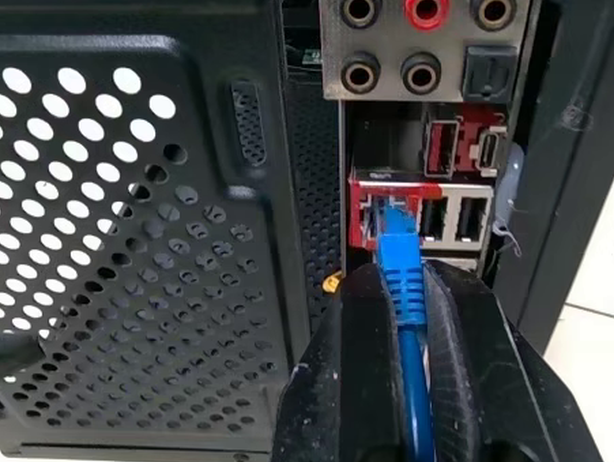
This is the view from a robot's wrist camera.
Judging from the image, how far is the spot at pixel x=132, y=331 from the spot at pixel x=170, y=335 (millimeters)? Answer in JSON.
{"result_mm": 11}
What depth does the camera see the spot at pixel x=142, y=435 at (millimeters)? Answer in JSON.
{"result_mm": 195}
I want to know how far the spot at pixel x=208, y=224 is from the camera. Give it in millimeters. Answer in JSON.
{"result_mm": 125}
Let me check the distance from the spot at pixel x=142, y=435 to the spot at pixel x=582, y=198. Give it in millimeters. Answer in JSON.
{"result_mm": 165}
In this picture, how far from the camera is the spot at pixel x=243, y=217 (millimeters)? Answer in JSON.
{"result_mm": 124}
Is the spot at pixel x=132, y=331 in excess of 73 millimetres from the lens? Answer in JSON.
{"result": true}
